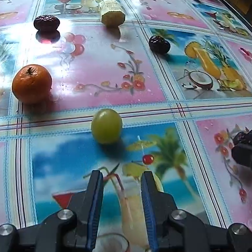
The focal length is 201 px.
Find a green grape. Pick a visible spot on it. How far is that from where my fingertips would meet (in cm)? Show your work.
Where the fingertips would meet: at (121, 177), depth ≈ 13.1 cm
Green grape: at (107, 126), depth ≈ 14.0 cm
Ahead = object depth − fingertip depth = 14.0 − 13.1 = 0.9 cm
Right of the fingertips ≈ -1.0 cm
Down from the fingertips ≈ -3.4 cm
Straight-line distance = √(ahead² + right² + down²) = √(0.9² + (-1.0)² + (-3.4)²) = 3.7 cm
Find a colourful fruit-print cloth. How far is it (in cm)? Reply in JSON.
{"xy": [189, 113], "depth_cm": 18.5}
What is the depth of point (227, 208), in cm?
13.9
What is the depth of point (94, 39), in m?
0.21
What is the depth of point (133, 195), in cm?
13.6
